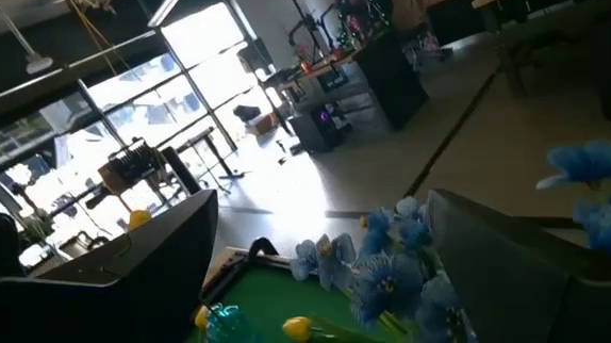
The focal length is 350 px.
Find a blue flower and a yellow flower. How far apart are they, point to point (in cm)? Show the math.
Blue flower: pixel (389, 279), depth ≈ 16.7 cm
Yellow flower: pixel (296, 326), depth ≈ 52.4 cm
Difference in the image plane ≈ 21.5 cm
Depth difference = 52.4 - 16.7 = 35.7 cm
Total distance = √(difference in the image plane² + depth difference²) = √(21.5² + 35.7²) = 41.7 cm
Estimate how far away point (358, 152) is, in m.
3.360
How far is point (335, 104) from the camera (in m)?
3.863
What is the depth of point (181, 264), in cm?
7.6
